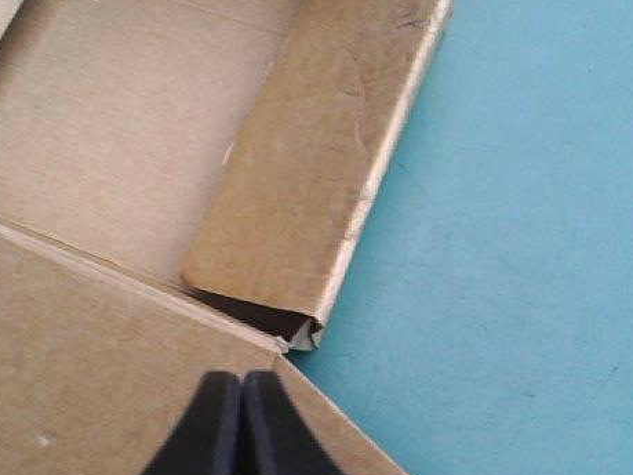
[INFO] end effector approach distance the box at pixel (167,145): 24.8 cm
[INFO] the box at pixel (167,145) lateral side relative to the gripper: left
